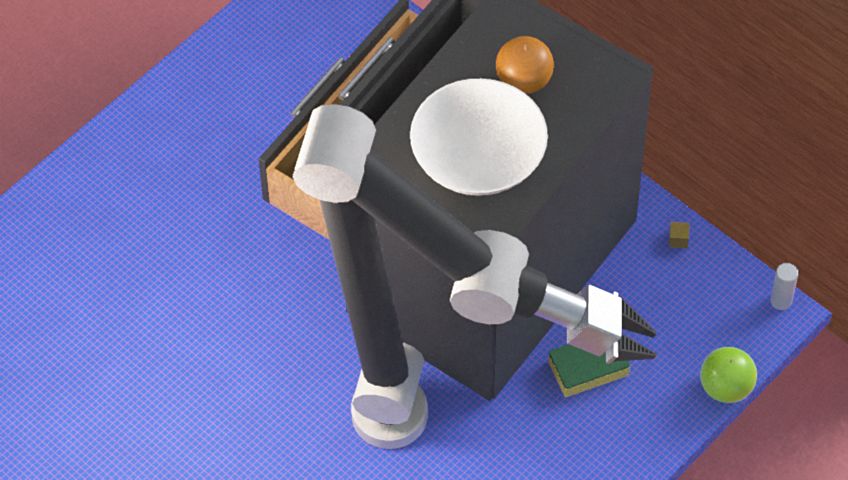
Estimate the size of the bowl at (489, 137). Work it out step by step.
Actual size: about 18.8 cm
Opposite edges: (411, 137), (546, 137)
Size in the image = 546 - 411 = 135 px
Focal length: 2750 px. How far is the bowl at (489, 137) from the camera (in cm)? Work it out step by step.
Depth = focal length * actual size / size in the image = 2750 * 18.8 / 135 = 383.0 cm
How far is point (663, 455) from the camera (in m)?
4.073
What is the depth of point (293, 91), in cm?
441.9
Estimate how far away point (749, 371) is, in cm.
406.9
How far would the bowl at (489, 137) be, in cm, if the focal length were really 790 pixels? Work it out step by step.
Depth = focal length * actual size / size in the image = 790 * 18.8 / 135 = 110.0 cm
